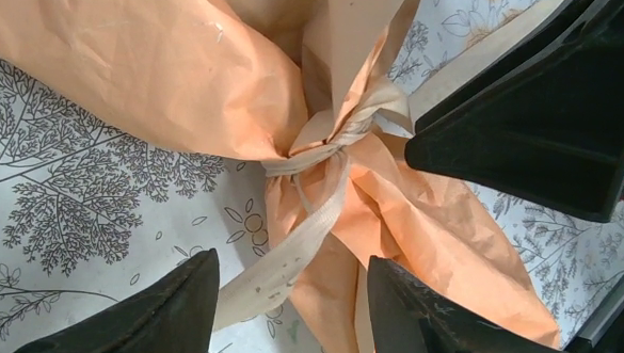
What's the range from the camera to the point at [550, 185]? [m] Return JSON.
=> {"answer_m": 0.174}
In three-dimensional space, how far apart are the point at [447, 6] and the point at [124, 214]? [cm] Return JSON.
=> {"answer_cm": 23.0}
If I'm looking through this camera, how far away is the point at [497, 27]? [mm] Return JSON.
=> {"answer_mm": 323}
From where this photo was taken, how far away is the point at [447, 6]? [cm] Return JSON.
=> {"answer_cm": 29.7}
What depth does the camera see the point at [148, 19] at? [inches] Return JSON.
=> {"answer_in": 5.3}
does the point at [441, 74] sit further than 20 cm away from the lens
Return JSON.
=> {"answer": true}
